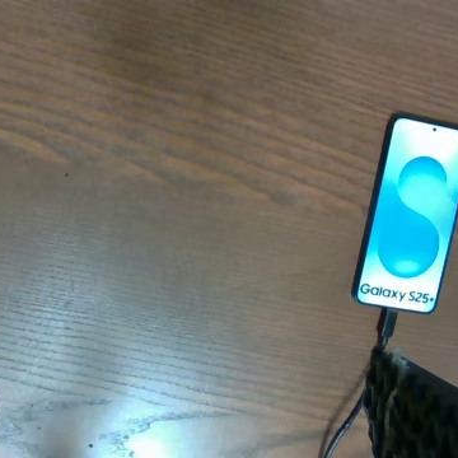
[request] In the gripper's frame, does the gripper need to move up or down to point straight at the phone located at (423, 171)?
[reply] Down.
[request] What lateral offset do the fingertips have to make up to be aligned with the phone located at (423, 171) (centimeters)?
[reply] Right 20.0 cm.
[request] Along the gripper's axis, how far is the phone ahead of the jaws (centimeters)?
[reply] Approx. 25.4 cm.
